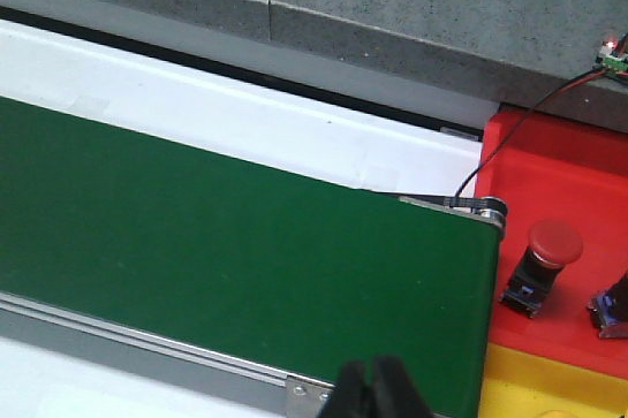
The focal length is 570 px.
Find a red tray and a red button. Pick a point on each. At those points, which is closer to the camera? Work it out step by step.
Red tray: at (559, 165), depth: about 54.4 cm
Red button: at (554, 240), depth: about 38.8 cm
Compare the depths: 38.8 < 54.4
Answer: red button
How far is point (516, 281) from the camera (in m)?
0.418
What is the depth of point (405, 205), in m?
0.403
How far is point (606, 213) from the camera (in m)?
0.513
